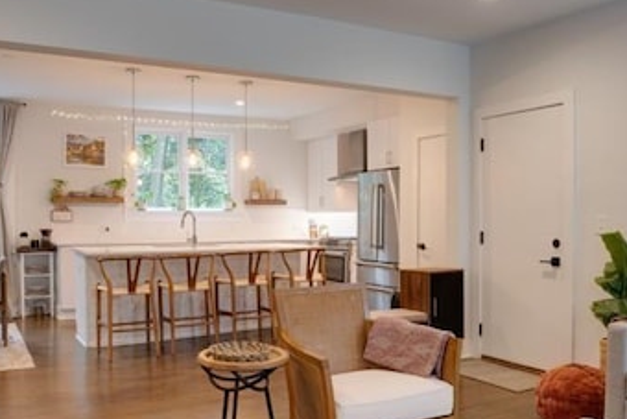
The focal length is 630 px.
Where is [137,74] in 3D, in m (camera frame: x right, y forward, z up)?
(-1.87, 6.62, 1.44)

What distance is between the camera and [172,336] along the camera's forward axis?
595 cm

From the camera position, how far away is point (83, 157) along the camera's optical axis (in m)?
8.63

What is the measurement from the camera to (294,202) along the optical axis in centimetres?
991

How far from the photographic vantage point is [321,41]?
191 inches

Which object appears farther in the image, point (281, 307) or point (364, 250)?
point (364, 250)

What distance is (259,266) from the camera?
683cm

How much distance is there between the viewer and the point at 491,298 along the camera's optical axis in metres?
5.52

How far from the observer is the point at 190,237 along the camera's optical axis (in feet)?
30.1

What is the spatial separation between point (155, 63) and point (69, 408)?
7.84 ft

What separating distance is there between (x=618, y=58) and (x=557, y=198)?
43.9 inches

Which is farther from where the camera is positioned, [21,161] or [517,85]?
[21,161]

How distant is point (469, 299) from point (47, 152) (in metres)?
5.88

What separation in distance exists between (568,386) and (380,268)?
3408 mm

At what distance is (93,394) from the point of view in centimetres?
462

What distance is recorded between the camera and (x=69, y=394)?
4.62m

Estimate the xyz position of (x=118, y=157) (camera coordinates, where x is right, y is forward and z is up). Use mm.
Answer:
(-2739, 8823, 736)

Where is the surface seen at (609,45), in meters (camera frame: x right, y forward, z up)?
(2.12, 4.50, 1.18)

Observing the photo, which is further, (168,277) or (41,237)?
(41,237)

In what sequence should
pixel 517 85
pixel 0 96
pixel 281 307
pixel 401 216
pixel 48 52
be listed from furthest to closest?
1. pixel 0 96
2. pixel 401 216
3. pixel 517 85
4. pixel 48 52
5. pixel 281 307

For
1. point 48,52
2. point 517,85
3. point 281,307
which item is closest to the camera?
point 281,307

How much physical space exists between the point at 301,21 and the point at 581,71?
2.13 meters

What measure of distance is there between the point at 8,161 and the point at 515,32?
648cm
